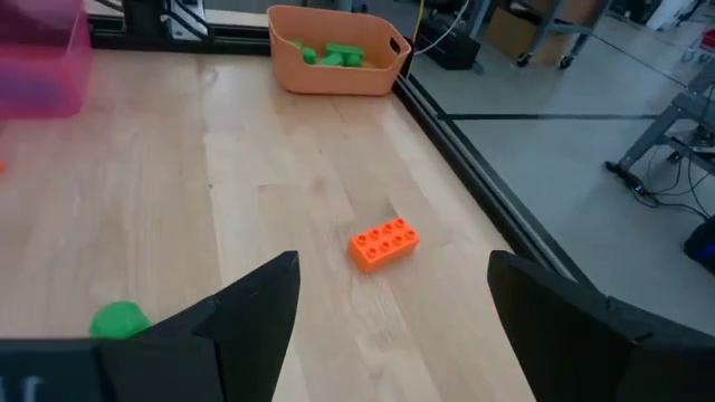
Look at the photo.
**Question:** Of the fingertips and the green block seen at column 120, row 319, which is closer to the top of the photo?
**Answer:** The fingertips

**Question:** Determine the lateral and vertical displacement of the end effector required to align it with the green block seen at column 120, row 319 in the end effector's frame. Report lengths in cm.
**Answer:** Left 16 centimeters and down 9 centimeters

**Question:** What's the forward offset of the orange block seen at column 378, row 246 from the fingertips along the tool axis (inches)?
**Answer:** 8 inches

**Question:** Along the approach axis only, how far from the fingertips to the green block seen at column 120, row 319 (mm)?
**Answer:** 89 millimeters

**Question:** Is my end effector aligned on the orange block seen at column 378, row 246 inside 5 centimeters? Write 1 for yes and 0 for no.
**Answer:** 0

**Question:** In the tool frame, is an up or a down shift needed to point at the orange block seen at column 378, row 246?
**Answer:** Down

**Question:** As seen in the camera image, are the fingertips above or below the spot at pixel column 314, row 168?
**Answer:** Below

